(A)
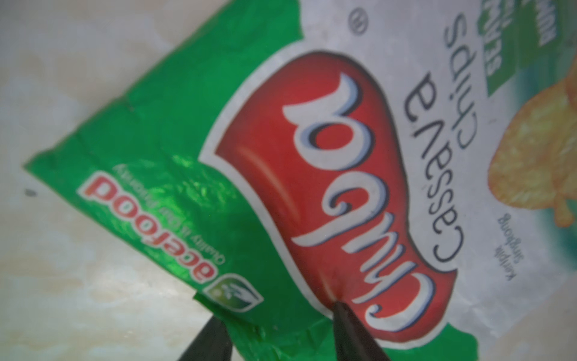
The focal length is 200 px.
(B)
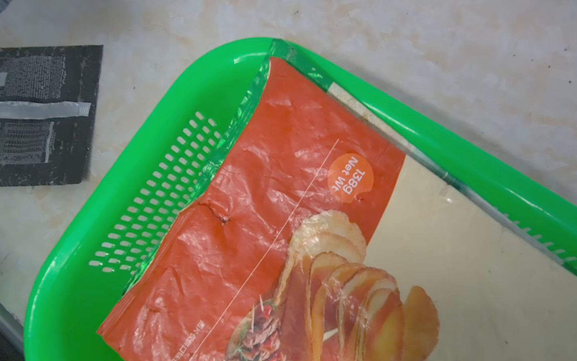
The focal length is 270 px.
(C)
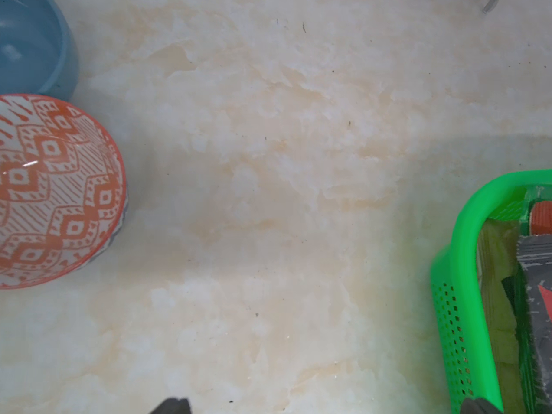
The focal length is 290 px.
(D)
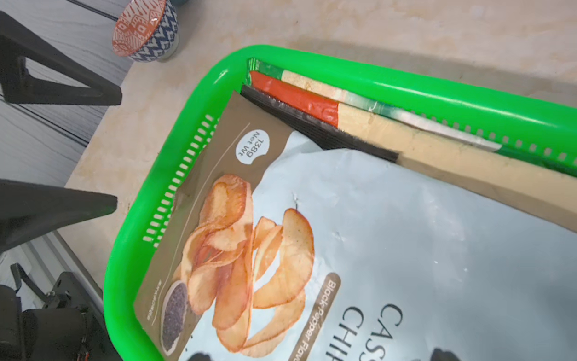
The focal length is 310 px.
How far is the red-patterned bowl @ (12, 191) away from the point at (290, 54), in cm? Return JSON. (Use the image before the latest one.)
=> {"value_cm": 24.7}
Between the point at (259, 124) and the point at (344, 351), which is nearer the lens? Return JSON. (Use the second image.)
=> {"value": "point at (344, 351)"}
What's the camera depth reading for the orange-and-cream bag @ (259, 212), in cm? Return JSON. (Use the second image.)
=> {"value_cm": 16.1}
